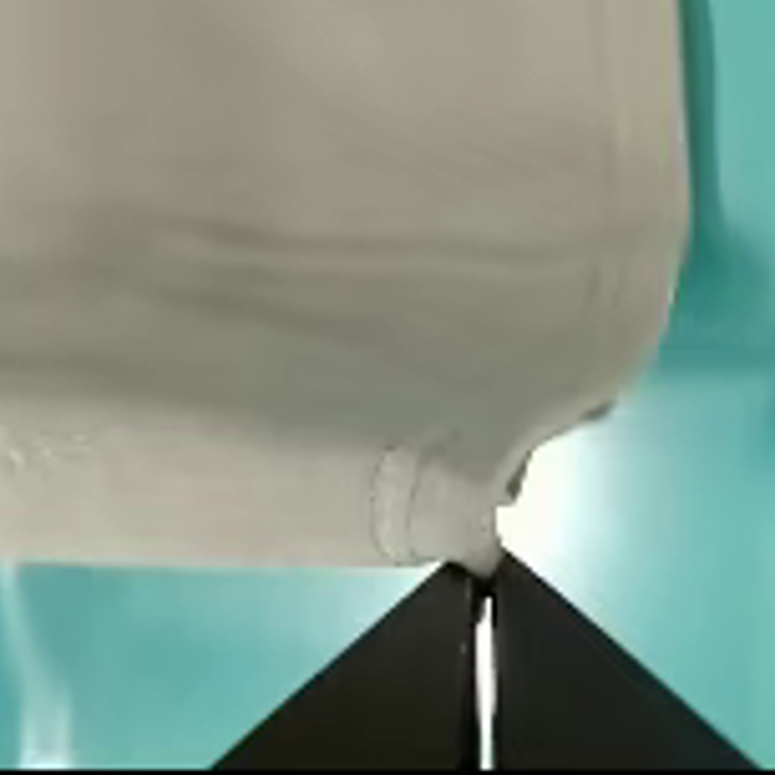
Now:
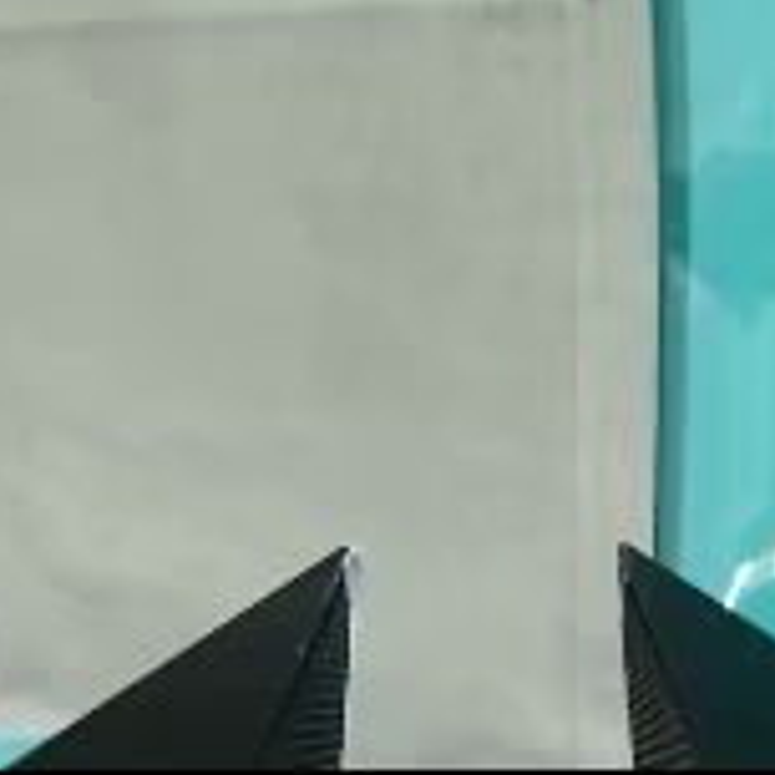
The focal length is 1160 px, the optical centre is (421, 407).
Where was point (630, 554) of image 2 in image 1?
on the gripper
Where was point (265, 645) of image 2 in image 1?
on the gripper
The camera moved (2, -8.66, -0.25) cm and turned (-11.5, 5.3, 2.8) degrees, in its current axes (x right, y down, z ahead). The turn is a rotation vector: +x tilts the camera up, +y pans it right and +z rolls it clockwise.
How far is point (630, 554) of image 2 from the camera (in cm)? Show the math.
Same point in image 1: it moves with the camera, so can't triangulate
Estimated depth ≈ 16.4 cm
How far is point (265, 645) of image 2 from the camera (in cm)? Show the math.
Same point in image 1: it moves with the camera, so can't triangulate
Estimated depth ≈ 13.3 cm
